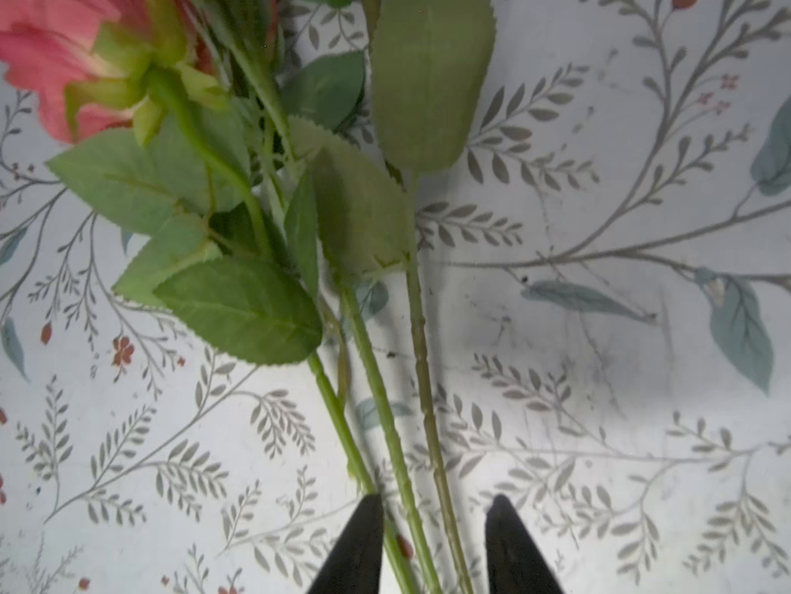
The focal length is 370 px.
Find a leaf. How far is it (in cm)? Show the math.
Location: (434, 34)
Opposite edges: (372, 80), (483, 80)
Apparent size = 483 - 372 = 111 px
Actual size: about 3.4 cm
Distance from the camera = focal length * actual size / apparent size = 370 * 3.4 / 111 = 11.3 cm
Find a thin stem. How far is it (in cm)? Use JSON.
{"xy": [351, 307], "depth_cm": 12.9}
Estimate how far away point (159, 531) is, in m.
0.164
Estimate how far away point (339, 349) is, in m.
0.144
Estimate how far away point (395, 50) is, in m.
0.112
